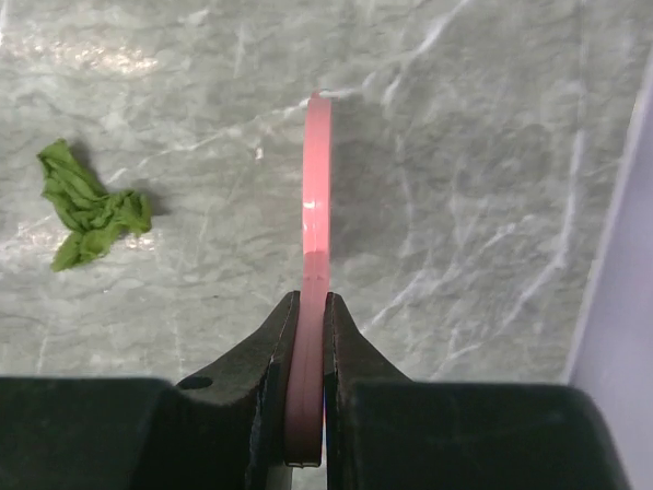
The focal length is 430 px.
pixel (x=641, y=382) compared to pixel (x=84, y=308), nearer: Pixel (x=84, y=308)
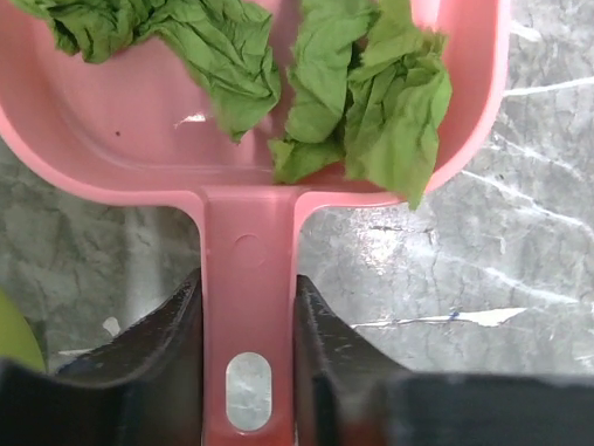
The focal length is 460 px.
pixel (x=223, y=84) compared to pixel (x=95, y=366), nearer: Pixel (x=95, y=366)
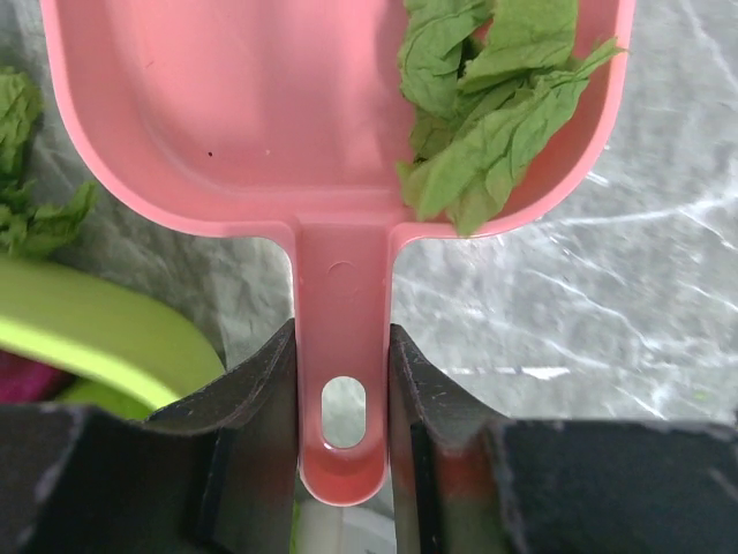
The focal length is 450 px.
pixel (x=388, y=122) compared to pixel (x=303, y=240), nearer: Pixel (x=303, y=240)
